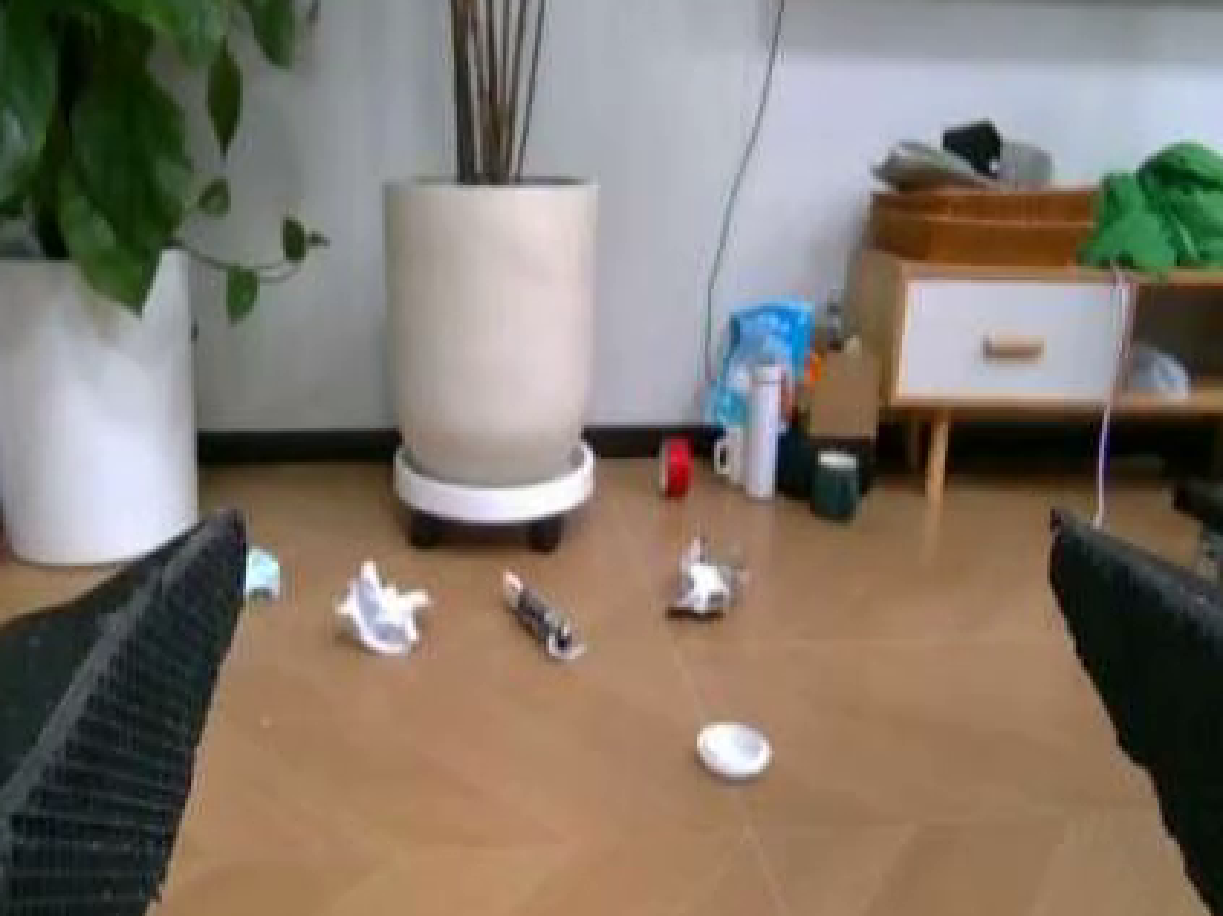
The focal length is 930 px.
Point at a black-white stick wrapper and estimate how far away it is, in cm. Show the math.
Location: (542, 616)
Opposite edges: (503, 581), (577, 654)
Size in the image = √((577 − 503)² + (654 − 581)²) = 104 px
True size ≈ 17.1 cm
Distance from the camera = focal length × true size ÷ size in the image = 930 × 17.1 ÷ 104 = 152.9 cm
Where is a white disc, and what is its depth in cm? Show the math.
Location: (732, 752)
Opposite edges: (695, 752), (770, 752)
Size in the image = 770 − 695 = 75 px
True size ≈ 9.6 cm
Distance from the camera = focal length × true size ÷ size in the image = 930 × 9.6 ÷ 75 = 119.0 cm
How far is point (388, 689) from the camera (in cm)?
133.9
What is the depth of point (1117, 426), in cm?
229.6
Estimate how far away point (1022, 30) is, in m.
2.129
